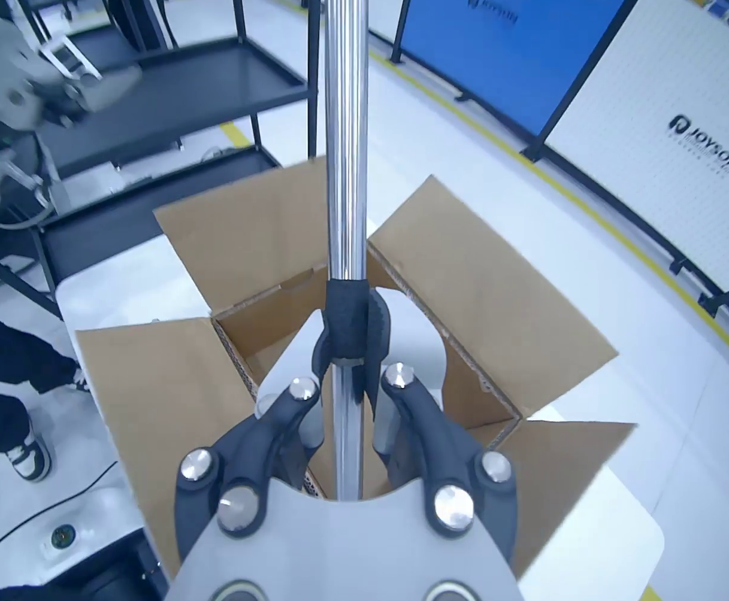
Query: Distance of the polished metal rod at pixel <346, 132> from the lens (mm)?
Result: 103 millimetres
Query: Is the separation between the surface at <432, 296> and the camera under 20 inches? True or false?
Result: true
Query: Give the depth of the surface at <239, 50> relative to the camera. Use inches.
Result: 28.1 inches
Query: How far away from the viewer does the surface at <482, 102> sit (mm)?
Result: 2010 millimetres
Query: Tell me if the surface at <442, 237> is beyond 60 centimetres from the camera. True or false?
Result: false
